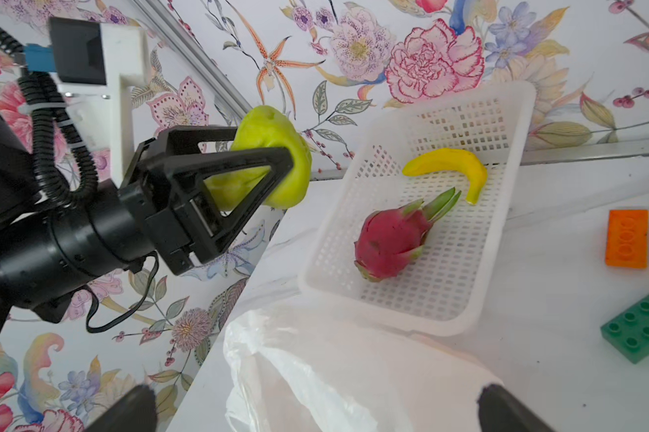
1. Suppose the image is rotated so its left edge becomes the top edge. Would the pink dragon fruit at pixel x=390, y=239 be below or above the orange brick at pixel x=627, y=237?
above
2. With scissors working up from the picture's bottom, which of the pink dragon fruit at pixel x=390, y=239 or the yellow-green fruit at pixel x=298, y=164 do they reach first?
the pink dragon fruit
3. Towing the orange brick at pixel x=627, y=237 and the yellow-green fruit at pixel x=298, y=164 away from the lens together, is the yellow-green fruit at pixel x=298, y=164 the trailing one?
yes
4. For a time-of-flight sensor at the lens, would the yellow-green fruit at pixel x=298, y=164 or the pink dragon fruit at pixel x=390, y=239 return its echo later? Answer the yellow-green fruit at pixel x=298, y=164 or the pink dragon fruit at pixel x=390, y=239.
the pink dragon fruit
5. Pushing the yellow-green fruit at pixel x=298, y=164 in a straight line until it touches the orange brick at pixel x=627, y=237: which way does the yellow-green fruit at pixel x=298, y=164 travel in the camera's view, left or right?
right
